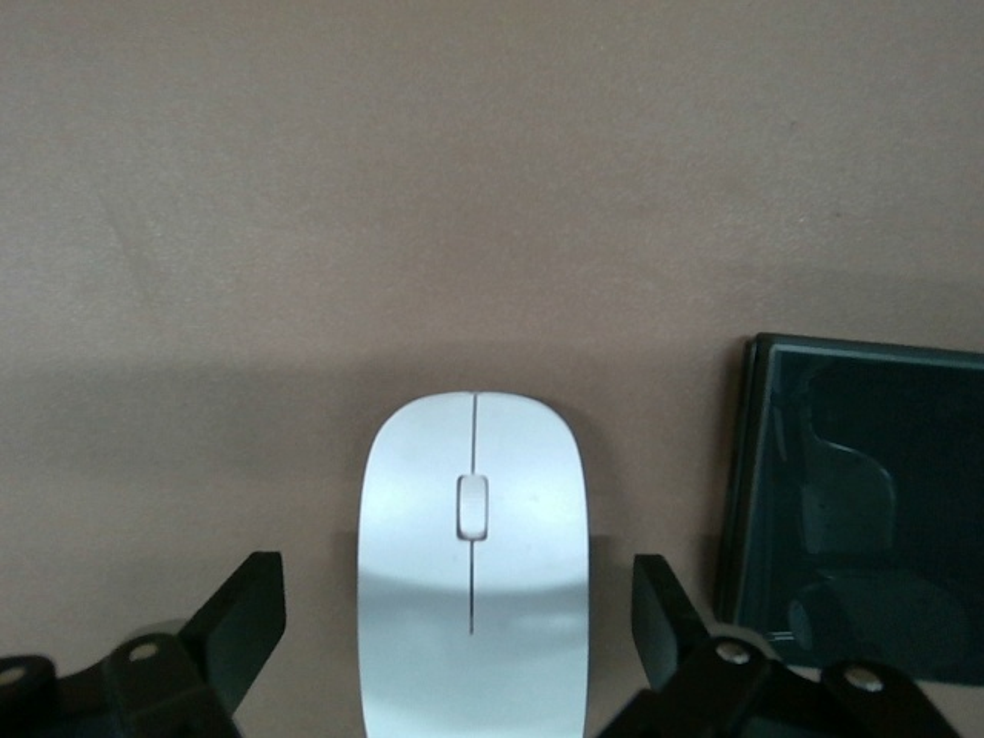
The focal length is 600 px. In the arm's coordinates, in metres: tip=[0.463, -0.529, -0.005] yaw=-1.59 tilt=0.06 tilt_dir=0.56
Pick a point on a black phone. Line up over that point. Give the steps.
Black phone: at (861, 508)
Spot straight below the gripper: (459, 600)
Gap right in the picture ≈ 0.101 m
Gap up in the picture ≈ 0.028 m
Picture right, in the arm's axes = (cos(yaw), sin(yaw)) = (cos(-1.59), sin(-1.59)) = (-0.019, -1.000)
Picture up, in the arm's axes = (-sin(yaw), cos(yaw)) = (1.000, -0.019)
Move = gap right × picture right + gap up × picture up = 0.101 × (-0.019, -1.000) + 0.028 × (1.000, -0.019) = (0.026, -0.102) m
Goal = tip + move = (0.463, -0.529) + (0.026, -0.102) = (0.489, -0.631) m
Length of the move = √(0.026² + (-0.102)²) = 0.105 m
Lined up to begin with (within 0.02 m)? 0.105 ≥ 0.02, so no
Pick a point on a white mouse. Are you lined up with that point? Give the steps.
White mouse: at (472, 554)
Spot straight below the gripper: (459, 600)
Gap right in the picture ≈ 0.007 m
Gap up in the picture ≈ 0.021 m
Picture right, in the arm's axes = (cos(yaw), sin(yaw)) = (cos(-1.59), sin(-1.59)) = (-0.019, -1.000)
Picture up, in the arm's axes = (-sin(yaw), cos(yaw)) = (1.000, -0.019)
Move = gap right × picture right + gap up × picture up = 0.007 × (-0.019, -1.000) + 0.021 × (1.000, -0.019) = (0.021, -0.007) m
Goal = tip + move = (0.463, -0.529) + (0.021, -0.007) = (0.484, -0.536) m
Length of the move = √(0.021² + (-0.007)²) = 0.022 m
Lined up (within 0.02 m)? 0.022 ≥ 0.02, so no
